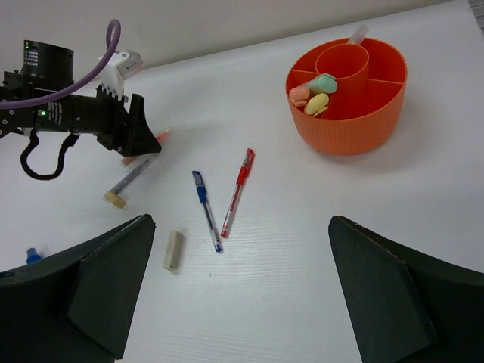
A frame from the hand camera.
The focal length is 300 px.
1. Distance, please: fingertips to the orange pot located at (355, 128). Measure in mm.
Approximately 261mm.
2. Is the blue pen located at (206, 211) beyond where the jaws end up after a 400mm advance along their pointing direction? Return a boolean.
False
3. Tell me which way, left or right, the TCP should go for the blue pen located at (206, 211).
Going by the photo, left.
